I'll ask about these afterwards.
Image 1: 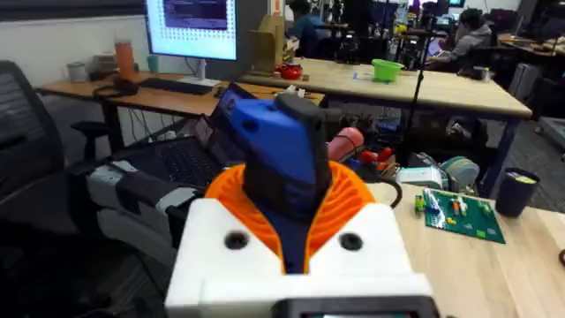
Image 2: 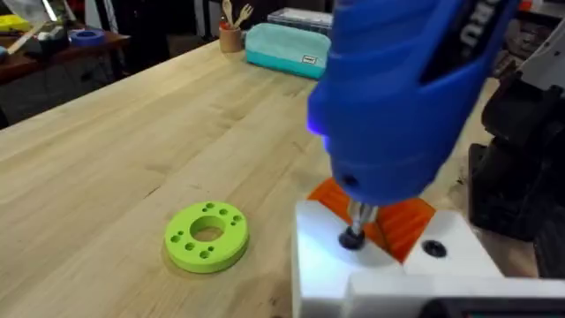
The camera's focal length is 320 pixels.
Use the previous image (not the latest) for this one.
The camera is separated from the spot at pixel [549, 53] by 3.90m.
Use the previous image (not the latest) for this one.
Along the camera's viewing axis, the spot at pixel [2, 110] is 1.31m out.
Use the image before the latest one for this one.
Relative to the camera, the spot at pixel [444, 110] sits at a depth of 1.95m.
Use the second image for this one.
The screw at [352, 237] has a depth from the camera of 0.10m.
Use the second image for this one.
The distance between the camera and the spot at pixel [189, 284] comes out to 0.31m.
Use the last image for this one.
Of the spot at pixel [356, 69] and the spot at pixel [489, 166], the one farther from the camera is the spot at pixel [489, 166].
